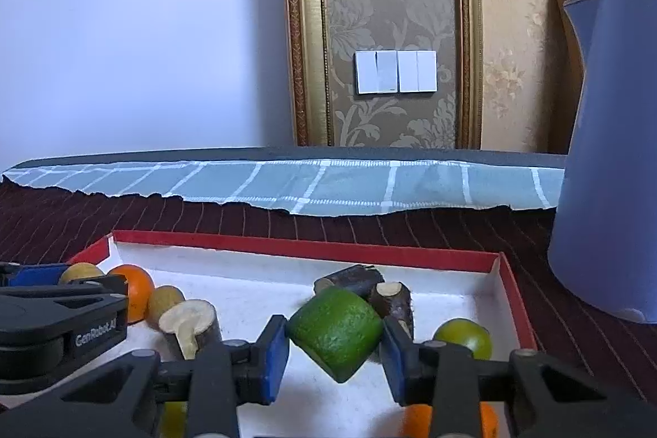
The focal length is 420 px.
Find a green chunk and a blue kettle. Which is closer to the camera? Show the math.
Green chunk: pixel (339, 328), depth ≈ 12.7 cm
Blue kettle: pixel (647, 210), depth ≈ 21.5 cm
Depths: 12.7 < 21.5
Answer: green chunk
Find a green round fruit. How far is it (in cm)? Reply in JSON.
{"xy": [460, 331], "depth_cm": 20.5}
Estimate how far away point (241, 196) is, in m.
0.484
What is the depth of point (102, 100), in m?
0.870
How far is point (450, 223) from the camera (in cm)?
37.4
